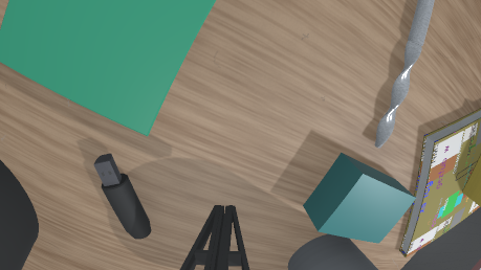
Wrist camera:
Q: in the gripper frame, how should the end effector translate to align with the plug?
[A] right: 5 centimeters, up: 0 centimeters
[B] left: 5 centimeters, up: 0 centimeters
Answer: B
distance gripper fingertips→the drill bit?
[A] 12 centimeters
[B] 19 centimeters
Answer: A
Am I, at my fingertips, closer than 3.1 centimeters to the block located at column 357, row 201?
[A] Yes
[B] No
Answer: B
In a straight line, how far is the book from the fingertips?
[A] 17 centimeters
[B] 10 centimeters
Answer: A
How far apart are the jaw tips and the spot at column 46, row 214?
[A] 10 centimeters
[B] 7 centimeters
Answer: A
